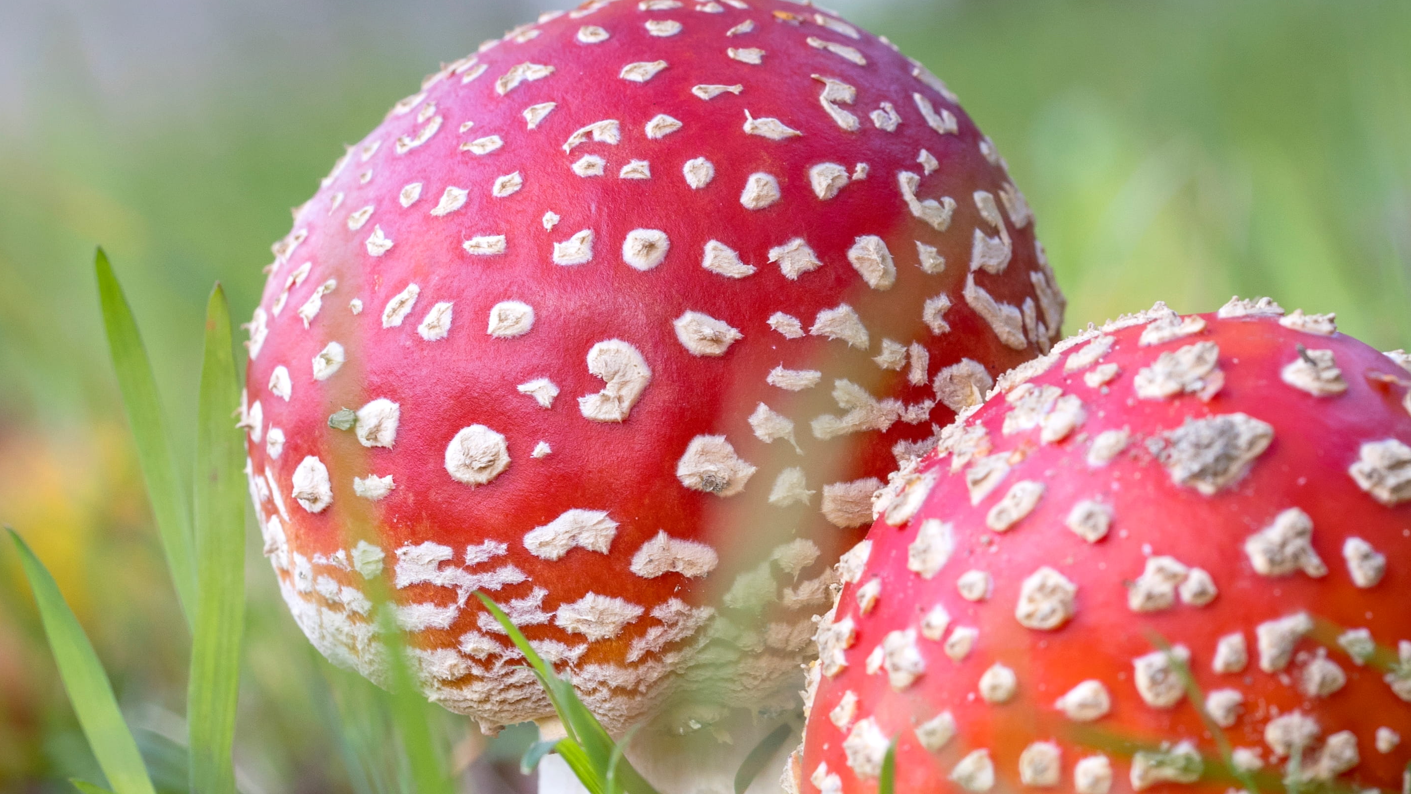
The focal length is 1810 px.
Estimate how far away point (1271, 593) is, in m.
0.129
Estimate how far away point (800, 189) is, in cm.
15.7
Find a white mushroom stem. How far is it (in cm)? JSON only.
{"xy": [678, 781], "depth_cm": 18.9}
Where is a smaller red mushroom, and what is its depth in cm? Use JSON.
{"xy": [1174, 621], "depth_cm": 12.9}
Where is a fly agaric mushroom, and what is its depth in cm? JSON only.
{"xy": [625, 362], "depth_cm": 15.2}
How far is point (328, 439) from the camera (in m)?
0.157
